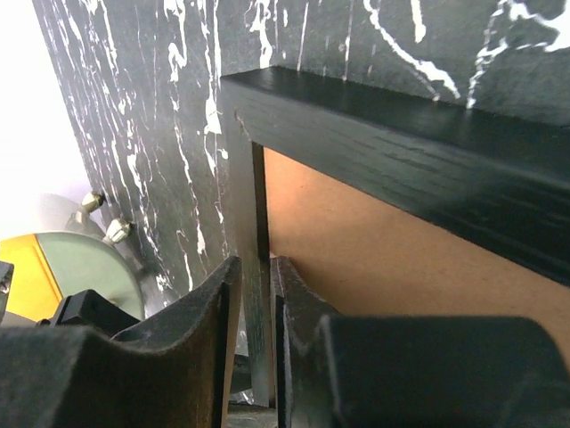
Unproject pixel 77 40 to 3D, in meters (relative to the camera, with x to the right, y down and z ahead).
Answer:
(-0.195, -0.162, 0.355)

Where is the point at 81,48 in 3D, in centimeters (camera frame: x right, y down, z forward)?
(-19.0, -15.4, 35.4)

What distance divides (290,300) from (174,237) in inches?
9.99

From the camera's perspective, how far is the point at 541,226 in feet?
0.22

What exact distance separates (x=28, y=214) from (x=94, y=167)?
107mm

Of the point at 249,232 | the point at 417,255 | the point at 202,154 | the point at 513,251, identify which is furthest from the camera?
the point at 202,154

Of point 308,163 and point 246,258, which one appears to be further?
point 246,258

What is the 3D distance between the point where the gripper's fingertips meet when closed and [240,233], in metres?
0.02

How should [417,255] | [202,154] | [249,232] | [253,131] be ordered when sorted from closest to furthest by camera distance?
[417,255] < [253,131] < [249,232] < [202,154]

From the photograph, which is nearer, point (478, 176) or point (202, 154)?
point (478, 176)

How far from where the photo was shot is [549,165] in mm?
67

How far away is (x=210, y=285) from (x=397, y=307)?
0.05 meters

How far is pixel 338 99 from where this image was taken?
0.10 meters

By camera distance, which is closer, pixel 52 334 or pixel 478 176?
pixel 52 334

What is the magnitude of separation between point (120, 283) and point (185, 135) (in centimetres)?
27.8

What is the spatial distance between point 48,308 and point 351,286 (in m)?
0.39

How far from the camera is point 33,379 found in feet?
0.10

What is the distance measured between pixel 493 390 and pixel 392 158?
0.209 feet

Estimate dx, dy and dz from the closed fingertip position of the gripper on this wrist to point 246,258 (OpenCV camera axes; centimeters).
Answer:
(-0.5, 0.0, 1.7)

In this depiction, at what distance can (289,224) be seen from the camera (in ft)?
0.45

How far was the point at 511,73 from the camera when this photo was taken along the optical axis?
0.08 meters

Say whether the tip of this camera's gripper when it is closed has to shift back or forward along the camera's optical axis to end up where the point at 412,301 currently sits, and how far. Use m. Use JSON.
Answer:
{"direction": "back", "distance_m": 0.042}

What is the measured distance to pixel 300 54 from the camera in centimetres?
13.2

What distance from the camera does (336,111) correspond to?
97 mm

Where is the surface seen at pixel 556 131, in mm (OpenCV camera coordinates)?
(55, -17, 79)

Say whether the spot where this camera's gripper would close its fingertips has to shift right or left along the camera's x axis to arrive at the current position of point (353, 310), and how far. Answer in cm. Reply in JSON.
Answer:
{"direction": "right", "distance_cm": 3.5}

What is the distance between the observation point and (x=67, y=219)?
0.44 meters
